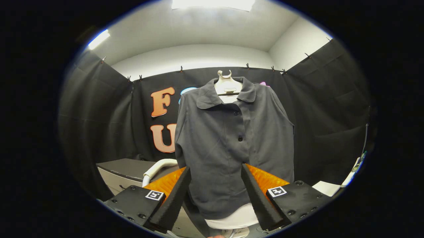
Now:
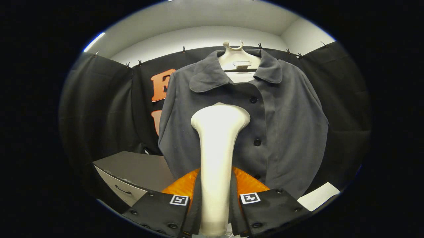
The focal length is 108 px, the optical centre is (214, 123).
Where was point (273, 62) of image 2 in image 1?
[250, 87]
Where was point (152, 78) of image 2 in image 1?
[152, 95]
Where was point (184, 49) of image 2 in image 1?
[181, 68]
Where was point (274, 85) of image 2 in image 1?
[250, 103]
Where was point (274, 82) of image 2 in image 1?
[249, 101]
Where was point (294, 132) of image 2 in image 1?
[266, 132]
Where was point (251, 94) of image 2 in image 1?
[235, 109]
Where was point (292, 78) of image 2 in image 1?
[263, 97]
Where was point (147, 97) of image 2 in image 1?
[146, 112]
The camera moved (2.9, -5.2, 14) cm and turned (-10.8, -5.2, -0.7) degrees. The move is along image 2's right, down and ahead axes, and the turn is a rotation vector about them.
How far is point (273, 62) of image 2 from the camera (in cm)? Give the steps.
Same point in image 1: (250, 87)
Lens distortion: too large to triangulate
Depth by eye ~ 21.7 cm
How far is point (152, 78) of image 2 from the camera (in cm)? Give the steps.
Same point in image 1: (152, 95)
Lens distortion: too large to triangulate
Depth by eye ~ 96.3 cm
